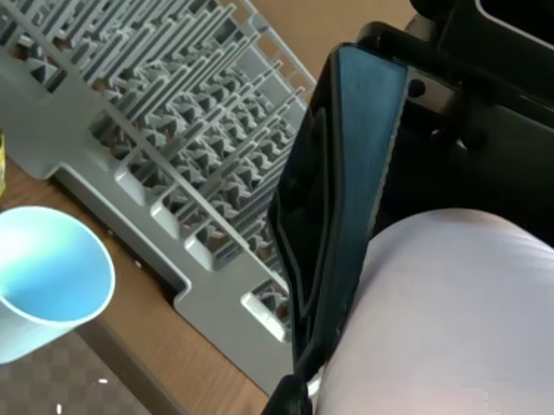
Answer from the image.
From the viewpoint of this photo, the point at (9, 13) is 37 cm away.
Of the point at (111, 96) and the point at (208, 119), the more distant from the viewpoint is the point at (208, 119).
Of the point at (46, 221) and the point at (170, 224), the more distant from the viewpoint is the point at (170, 224).
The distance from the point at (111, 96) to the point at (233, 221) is 19 cm.
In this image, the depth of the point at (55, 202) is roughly 42 cm.
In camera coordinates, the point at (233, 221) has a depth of 57 cm.
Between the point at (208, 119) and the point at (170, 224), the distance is 26 cm.
